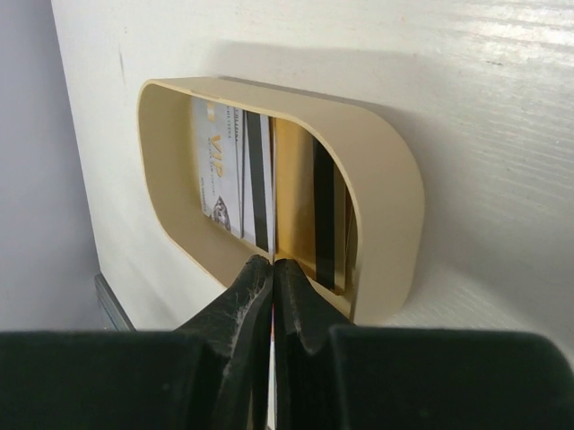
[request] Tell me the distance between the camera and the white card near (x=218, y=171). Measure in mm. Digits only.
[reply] 239
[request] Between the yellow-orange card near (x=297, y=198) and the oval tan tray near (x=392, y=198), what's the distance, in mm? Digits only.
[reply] 69
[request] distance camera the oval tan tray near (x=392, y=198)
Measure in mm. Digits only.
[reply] 128
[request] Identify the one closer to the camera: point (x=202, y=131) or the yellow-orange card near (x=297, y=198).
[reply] yellow-orange card near (x=297, y=198)
